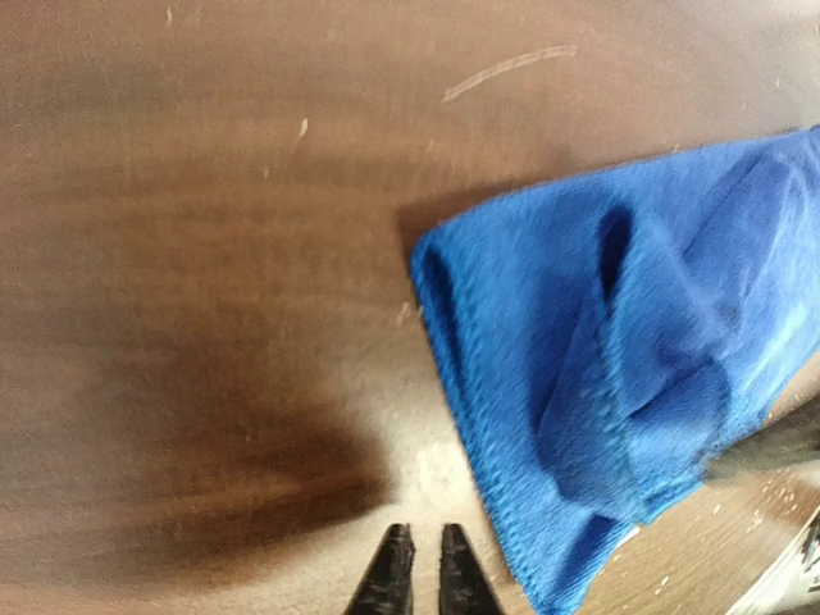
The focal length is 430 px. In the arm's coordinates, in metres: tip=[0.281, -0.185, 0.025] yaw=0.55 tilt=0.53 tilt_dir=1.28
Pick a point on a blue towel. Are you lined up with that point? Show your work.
Blue towel: at (622, 317)
Going straight down, the gripper lands at: (400, 511)
Error right in the picture ~ 0.064 m
Error up in the picture ~ 0.052 m
Picture right, in the arm's axes = (cos(yaw), sin(yaw)) = (cos(0.55), sin(0.55)) = (0.853, 0.523)
Picture up, in the arm's axes = (-sin(yaw), cos(yaw)) = (-0.523, 0.853)
Move = error right * picture right + error up * picture up = 0.064 * (0.853, 0.523) + 0.052 * (-0.523, 0.853) = (0.027, 0.078) m
Goal = tip + move = (0.281, -0.185) + (0.027, 0.078) = (0.308, -0.107) m
Length of the move = sqrt(0.027**2 + 0.078**2) = 0.083 m
Lined up (within 0.02 m)? 0.083 >= 0.02, so no
